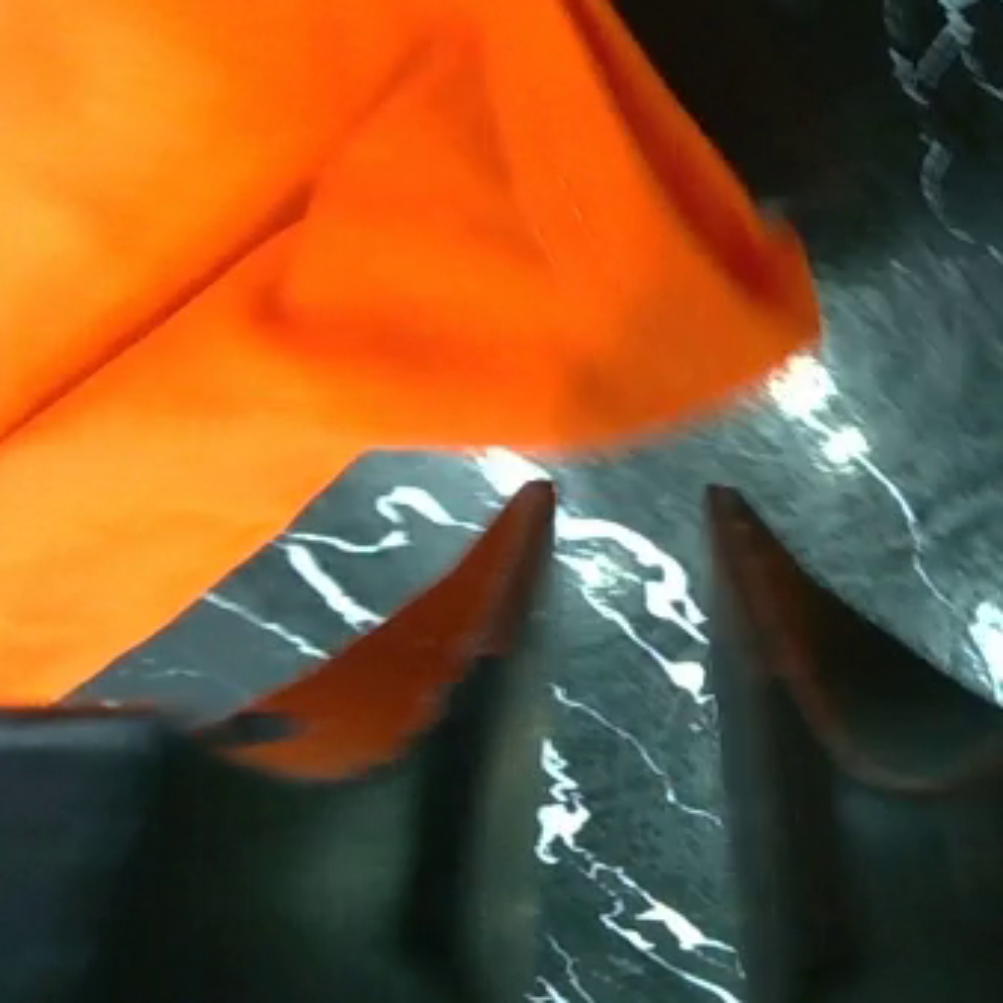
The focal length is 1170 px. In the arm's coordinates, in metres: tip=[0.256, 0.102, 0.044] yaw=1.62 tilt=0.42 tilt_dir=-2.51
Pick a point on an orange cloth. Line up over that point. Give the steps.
Orange cloth: pixel (170, 140)
Spot straight below the gripper: (653, 451)
Offset right in the image ~ -0.077 m
Offset up in the image ~ 0.035 m
Image right, in the arm's axes = (cos(yaw), sin(yaw)) = (cos(1.62), sin(1.62)) = (-0.049, 0.999)
Image up, in the arm's axes = (-sin(yaw), cos(yaw)) = (-0.999, -0.049)
Move = offset right * image right + offset up * image up = -0.077 * (-0.049, 0.999) + 0.035 * (-0.999, -0.049) = (-0.031, -0.079) m
Goal = tip + move = (0.256, 0.102) + (-0.031, -0.079) = (0.225, 0.023) m
Length of the move = sqrt((-0.031)**2 + (-0.079)**2) = 0.085 m
Lined up before the move (within 0.02 m)? 0.085 >= 0.02, so no
